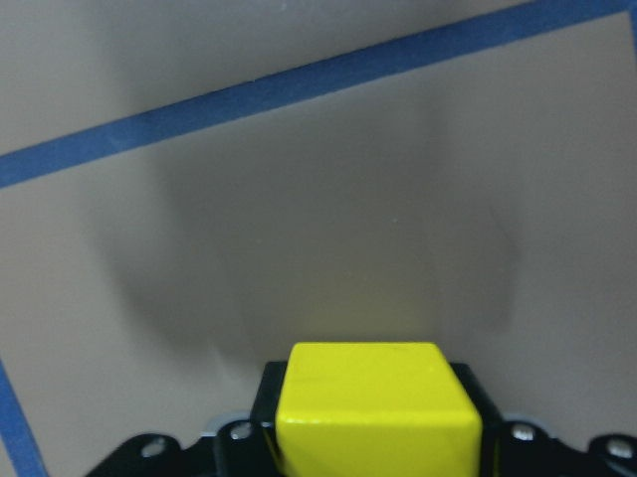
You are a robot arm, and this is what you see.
The spot at (563, 387) and the spot at (578, 390): distance in cm?
0.5 centimetres.
Report the depth value at the spot at (185, 78).
1. 7.4 centimetres 2. 3.8 centimetres 3. 14.4 centimetres 4. 2.0 centimetres
3.
How much distance lies between the spot at (278, 273) and the spot at (431, 321), point to point?
1. 25.3 centimetres 2. 11.7 centimetres 3. 5.4 centimetres
3.
I want to know how far the spot at (278, 273) is from the camera.
1. 29.3 centimetres 2. 15.3 centimetres
2.
